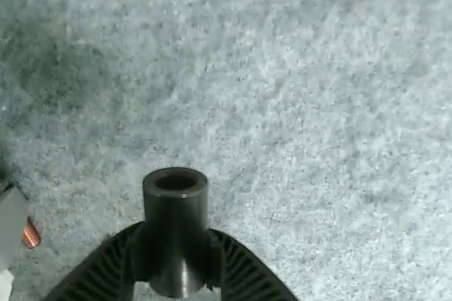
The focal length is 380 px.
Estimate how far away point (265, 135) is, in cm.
20.5
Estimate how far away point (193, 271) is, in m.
0.115
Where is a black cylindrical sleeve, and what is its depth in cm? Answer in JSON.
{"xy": [175, 206], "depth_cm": 10.4}
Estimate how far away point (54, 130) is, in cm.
21.1
